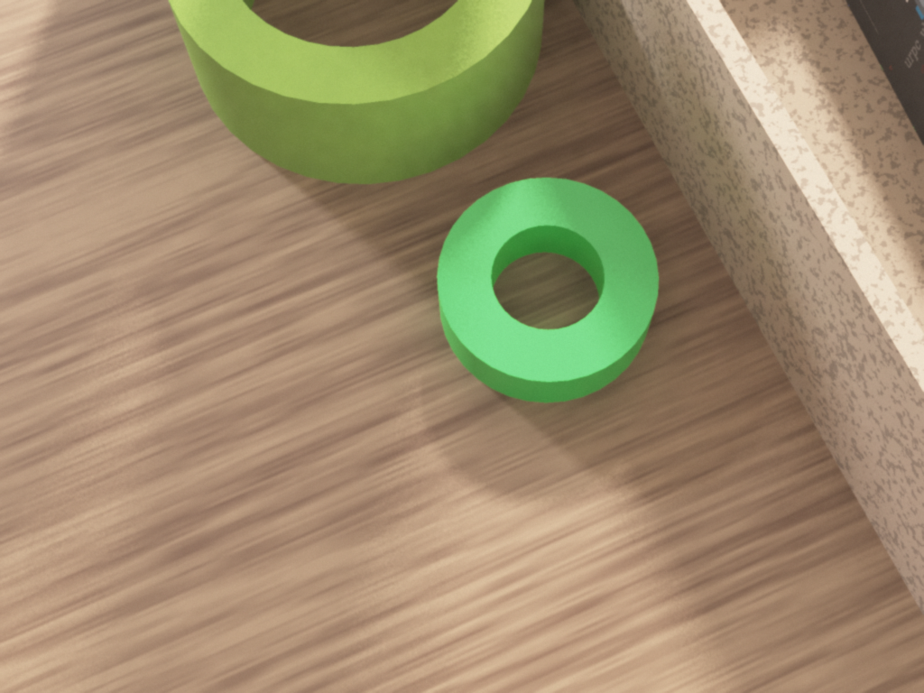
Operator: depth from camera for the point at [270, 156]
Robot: Roughly 0.42 metres.
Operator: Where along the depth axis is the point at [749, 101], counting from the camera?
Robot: Roughly 0.34 metres.
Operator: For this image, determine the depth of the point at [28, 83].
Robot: Roughly 0.43 metres.
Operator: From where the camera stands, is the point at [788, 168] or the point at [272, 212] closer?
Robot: The point at [788, 168].
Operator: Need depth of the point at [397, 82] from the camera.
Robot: Roughly 0.37 metres.
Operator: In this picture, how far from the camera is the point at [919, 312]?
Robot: Roughly 0.40 metres.
